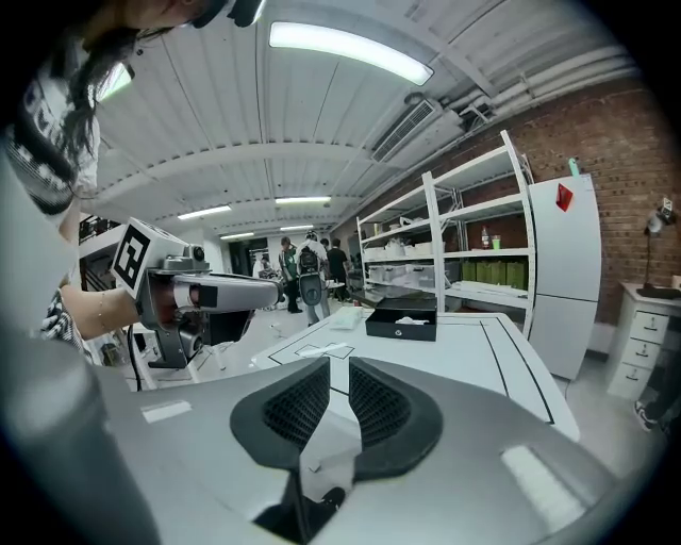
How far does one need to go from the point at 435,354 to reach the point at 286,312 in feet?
12.667

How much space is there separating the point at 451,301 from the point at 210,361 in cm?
339.3

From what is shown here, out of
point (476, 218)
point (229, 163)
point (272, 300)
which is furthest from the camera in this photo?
point (229, 163)

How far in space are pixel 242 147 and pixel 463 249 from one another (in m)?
3.408

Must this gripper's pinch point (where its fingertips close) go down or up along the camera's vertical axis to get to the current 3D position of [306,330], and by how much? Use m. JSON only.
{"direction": "down", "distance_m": 0.181}

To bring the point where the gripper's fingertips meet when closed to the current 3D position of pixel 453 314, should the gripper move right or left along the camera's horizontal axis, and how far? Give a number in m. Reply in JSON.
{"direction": "right", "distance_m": 0.502}

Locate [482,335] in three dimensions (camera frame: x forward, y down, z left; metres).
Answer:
(0.404, 0.191, -0.461)

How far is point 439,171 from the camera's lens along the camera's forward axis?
2005mm

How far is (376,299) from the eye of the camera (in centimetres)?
156.7

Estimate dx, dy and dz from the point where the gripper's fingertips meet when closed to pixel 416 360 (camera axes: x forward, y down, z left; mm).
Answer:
(274, 171, -212)

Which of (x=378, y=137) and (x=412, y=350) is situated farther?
(x=378, y=137)

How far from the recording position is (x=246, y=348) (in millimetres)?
2070

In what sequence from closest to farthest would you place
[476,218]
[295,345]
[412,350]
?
[412,350] < [295,345] < [476,218]

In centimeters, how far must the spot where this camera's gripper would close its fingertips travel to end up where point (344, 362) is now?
37.3

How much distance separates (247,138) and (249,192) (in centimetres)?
172.9

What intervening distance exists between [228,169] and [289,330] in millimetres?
3059

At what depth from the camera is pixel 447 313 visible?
2.088ft

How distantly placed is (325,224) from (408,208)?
11.102 ft

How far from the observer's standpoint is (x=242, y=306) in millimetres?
137

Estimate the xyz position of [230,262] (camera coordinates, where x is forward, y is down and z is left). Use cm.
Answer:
(495.2, -50.6, 380.8)

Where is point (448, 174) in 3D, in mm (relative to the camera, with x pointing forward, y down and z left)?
(1346, -1092, -1148)

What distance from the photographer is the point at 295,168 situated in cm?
265.2

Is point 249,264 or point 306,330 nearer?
point 306,330

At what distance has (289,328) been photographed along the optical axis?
281.6 cm

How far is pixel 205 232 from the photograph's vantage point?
4.248 metres

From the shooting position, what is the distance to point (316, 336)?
604 millimetres

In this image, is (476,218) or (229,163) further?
(229,163)
